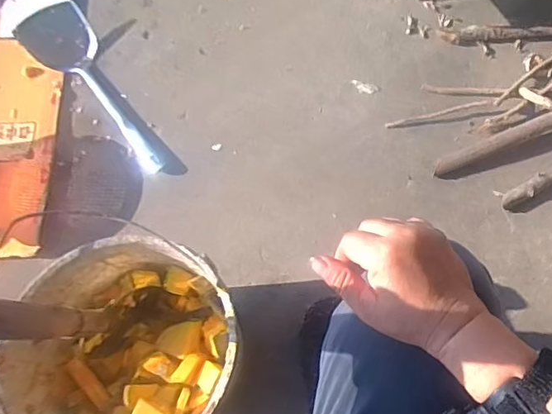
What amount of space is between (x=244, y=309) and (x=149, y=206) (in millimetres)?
250

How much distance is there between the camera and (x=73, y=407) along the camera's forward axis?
0.717 metres

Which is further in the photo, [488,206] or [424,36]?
[424,36]

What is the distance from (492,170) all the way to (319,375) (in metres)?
0.539

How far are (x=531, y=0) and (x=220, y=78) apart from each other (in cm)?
60.1

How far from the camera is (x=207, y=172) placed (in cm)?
94.0

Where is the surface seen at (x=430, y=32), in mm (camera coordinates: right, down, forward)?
(294, -330, 943)

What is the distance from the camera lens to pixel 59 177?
3.258 feet

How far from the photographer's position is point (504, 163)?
817 mm

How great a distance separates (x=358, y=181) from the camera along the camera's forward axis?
2.855 ft

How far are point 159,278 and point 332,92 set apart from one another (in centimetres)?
44.3

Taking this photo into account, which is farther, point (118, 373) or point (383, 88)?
point (383, 88)

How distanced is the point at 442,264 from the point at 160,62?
0.818m

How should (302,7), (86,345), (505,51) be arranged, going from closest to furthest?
(86,345) → (505,51) → (302,7)

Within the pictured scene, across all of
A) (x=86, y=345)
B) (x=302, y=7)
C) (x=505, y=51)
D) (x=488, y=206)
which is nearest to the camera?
(x=86, y=345)

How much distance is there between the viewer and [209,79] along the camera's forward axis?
1.003m

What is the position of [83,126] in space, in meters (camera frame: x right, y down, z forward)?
(-0.322, -0.137, 1.021)

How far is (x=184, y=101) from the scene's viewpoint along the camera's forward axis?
994 mm

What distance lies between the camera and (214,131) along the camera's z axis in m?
0.962

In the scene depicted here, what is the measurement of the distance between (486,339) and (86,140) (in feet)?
2.791

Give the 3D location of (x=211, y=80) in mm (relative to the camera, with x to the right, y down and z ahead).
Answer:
(-104, -228, 1003)

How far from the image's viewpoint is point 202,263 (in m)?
0.668
